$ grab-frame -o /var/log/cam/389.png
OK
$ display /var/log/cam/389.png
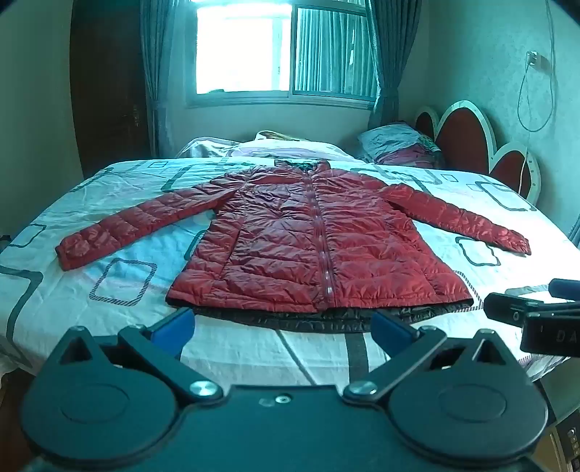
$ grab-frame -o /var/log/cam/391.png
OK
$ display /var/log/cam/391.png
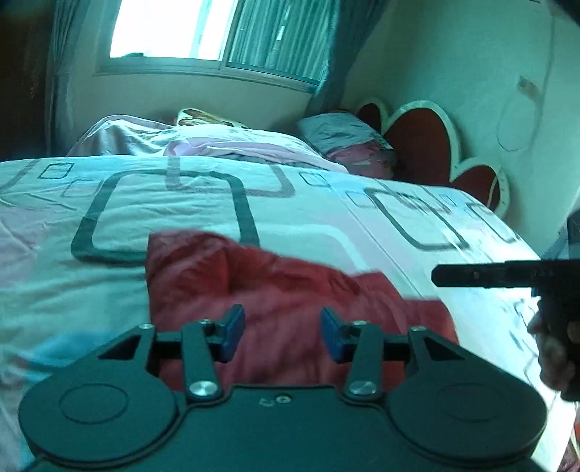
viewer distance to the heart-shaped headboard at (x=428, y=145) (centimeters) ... 141.3
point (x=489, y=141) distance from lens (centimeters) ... 109.1
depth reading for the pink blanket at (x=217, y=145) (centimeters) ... 63.4
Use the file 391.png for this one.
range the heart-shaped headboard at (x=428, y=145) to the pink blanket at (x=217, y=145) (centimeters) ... 134.9
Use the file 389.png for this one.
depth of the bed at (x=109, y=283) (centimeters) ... 36.8
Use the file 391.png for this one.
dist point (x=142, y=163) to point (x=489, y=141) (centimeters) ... 157.7
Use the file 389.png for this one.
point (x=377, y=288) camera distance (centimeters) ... 36.6
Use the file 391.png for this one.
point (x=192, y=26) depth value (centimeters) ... 119.9
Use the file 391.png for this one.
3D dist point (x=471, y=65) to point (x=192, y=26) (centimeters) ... 173.7
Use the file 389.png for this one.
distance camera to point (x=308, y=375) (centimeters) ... 27.7
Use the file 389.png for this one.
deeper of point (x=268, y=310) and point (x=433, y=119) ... point (x=433, y=119)
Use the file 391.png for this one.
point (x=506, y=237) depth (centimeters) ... 73.5
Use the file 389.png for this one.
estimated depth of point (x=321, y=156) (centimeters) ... 106.5
